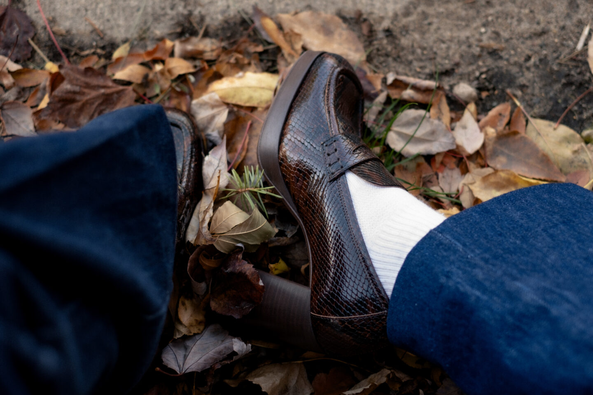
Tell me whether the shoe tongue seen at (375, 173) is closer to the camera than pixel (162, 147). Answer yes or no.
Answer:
no
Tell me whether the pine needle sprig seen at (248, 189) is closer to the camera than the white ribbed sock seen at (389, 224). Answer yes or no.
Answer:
no
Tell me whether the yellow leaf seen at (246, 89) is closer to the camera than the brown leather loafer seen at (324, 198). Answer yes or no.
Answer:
no
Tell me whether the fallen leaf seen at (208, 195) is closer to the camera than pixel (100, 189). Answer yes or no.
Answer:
no
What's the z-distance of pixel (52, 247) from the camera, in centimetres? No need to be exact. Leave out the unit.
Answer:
22
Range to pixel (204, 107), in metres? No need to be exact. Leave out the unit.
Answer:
0.44
